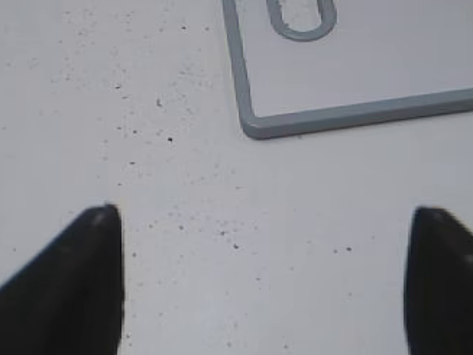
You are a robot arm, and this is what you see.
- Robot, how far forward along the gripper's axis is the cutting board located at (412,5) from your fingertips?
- Approximately 31.7 cm.
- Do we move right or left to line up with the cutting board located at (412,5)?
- Looks like right.
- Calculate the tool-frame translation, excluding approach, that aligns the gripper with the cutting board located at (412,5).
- The gripper should go 9.3 cm to the right and 4.0 cm down.
